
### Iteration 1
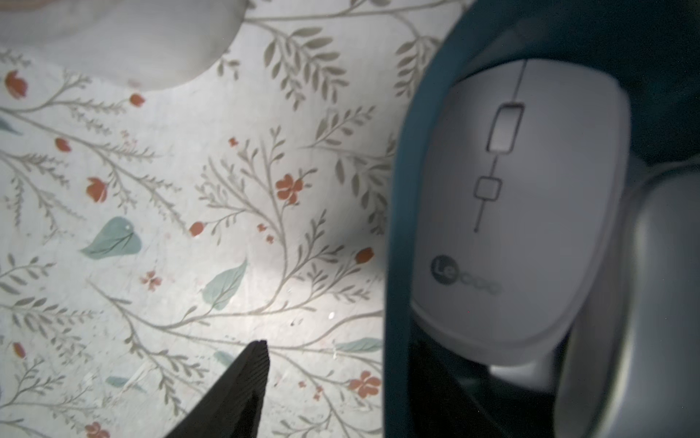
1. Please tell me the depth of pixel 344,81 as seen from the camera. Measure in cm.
10.9 cm

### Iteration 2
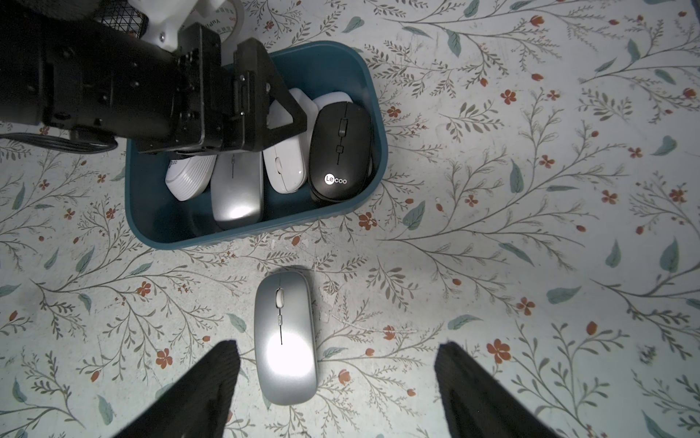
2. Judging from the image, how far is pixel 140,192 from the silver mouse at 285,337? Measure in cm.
19.1 cm

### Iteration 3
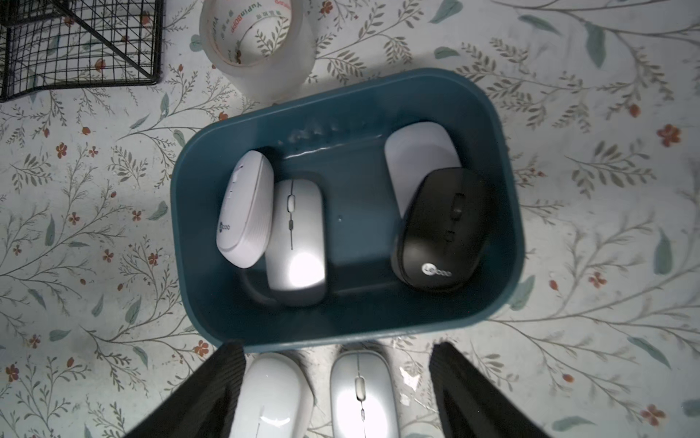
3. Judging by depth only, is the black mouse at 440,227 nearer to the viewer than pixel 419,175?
Yes
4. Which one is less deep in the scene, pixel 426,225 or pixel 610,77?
Pixel 426,225
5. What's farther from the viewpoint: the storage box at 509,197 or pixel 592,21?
Pixel 592,21
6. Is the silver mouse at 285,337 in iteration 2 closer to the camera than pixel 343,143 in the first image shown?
No
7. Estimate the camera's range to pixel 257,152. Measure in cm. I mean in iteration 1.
11.6 cm
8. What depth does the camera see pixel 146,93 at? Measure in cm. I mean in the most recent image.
27.7 cm
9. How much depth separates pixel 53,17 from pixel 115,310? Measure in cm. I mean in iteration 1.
6.6 cm
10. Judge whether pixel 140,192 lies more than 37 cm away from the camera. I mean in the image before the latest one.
No
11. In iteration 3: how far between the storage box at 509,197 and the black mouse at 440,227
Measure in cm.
4.5 cm
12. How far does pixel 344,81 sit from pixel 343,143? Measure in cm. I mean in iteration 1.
2.5 cm
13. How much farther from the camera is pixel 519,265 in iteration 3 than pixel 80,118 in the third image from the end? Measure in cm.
3.7 cm
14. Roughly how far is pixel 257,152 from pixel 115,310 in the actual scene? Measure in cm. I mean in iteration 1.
11.3 cm
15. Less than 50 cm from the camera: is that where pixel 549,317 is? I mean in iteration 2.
Yes
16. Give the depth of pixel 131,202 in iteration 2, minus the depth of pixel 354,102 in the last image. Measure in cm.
4.0 cm
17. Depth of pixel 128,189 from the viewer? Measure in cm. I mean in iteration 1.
12.2 cm
